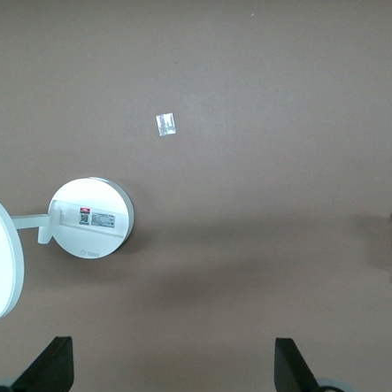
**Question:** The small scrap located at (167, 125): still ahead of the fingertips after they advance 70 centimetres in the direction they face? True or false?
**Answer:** false

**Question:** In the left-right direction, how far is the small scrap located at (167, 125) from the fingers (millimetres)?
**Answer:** left: 33 millimetres

